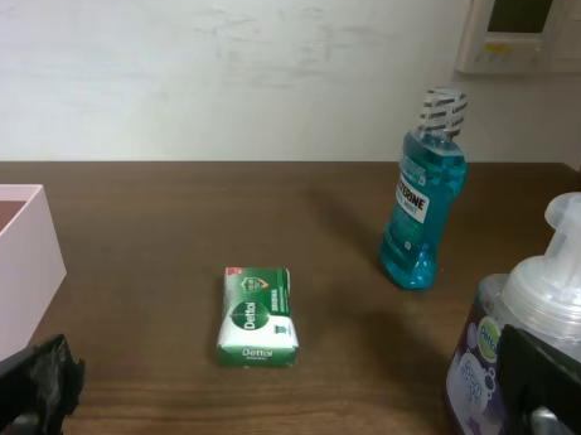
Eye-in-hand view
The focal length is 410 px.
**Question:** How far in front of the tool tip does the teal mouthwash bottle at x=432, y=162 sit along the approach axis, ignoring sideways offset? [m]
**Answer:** Estimated 0.243 metres.

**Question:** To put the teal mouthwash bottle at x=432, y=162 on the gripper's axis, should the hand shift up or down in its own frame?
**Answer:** Shift down.

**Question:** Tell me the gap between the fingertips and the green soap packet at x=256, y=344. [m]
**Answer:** It measures 0.199 metres.

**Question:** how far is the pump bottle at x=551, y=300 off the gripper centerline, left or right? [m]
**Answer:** It's 0.134 metres right.

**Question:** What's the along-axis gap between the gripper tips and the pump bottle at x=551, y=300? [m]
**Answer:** 0.086 metres in the pointing direction.

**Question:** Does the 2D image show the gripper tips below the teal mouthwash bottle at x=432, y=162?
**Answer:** Yes.

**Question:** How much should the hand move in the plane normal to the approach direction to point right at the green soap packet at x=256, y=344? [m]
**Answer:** It's 0.009 metres left and 0.134 metres down.

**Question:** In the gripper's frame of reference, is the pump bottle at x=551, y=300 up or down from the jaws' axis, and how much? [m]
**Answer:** Shift 0.049 metres down.

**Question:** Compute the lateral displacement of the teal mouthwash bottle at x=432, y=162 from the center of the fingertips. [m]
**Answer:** That's 0.130 metres right.

